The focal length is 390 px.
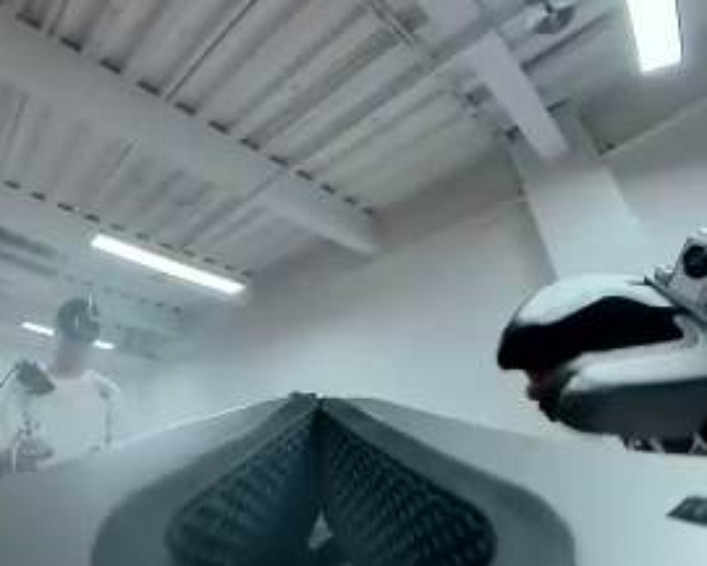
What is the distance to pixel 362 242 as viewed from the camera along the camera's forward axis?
10.506 feet

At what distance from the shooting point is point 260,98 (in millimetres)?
2058

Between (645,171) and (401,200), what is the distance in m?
1.81

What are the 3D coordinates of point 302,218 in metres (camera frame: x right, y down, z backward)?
(-0.364, -0.452, -2.774)

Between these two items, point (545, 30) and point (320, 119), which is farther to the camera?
point (320, 119)

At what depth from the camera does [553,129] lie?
208.1 cm

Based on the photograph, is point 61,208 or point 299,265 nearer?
point 61,208

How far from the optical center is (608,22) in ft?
5.55

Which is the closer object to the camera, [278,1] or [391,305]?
[278,1]

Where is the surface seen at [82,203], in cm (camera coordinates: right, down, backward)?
(-224.4, -58.1, -281.1)

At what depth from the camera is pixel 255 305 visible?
4099mm

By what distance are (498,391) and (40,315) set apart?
194.64 inches

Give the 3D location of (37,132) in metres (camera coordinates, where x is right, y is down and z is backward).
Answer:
(-2.109, -0.915, -2.039)

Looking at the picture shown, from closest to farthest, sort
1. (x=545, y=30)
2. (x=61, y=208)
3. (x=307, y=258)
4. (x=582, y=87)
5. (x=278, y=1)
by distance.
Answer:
(x=545, y=30)
(x=278, y=1)
(x=582, y=87)
(x=61, y=208)
(x=307, y=258)

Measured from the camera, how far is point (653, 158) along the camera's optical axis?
212.8 cm

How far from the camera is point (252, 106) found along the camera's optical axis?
6.918ft

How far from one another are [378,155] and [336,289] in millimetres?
1315

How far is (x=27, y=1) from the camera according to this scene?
4.075 feet

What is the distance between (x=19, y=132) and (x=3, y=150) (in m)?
0.30

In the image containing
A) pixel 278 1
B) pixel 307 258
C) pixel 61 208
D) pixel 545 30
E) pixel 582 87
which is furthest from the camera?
pixel 307 258

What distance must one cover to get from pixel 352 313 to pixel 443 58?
2.23 metres

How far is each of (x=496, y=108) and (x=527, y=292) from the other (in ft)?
4.03

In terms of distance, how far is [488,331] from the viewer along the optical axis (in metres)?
2.69
